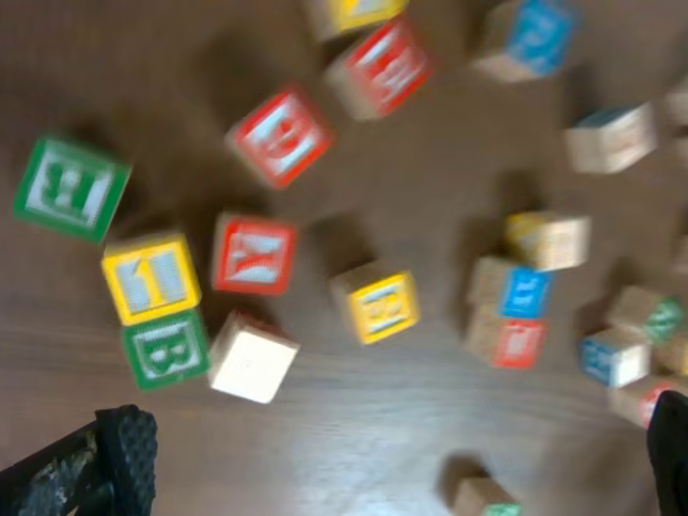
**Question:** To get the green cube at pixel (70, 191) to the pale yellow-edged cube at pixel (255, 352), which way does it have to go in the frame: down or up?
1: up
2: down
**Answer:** 2

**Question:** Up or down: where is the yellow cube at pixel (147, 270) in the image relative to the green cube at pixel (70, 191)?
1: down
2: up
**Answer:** 1

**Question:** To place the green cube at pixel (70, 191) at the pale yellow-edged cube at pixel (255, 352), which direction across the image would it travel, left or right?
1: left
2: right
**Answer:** 2

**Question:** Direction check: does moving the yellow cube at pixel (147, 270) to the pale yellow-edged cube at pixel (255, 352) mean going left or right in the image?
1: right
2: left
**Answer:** 1

